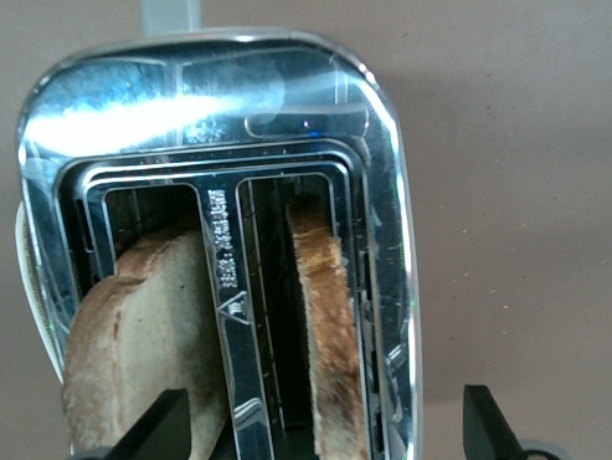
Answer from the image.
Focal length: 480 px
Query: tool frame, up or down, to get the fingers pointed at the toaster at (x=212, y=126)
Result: Up.
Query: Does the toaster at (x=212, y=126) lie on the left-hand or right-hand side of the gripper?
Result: Left.
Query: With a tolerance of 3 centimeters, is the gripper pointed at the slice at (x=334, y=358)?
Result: Yes.
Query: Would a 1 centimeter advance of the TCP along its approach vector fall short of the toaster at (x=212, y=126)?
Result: Yes.
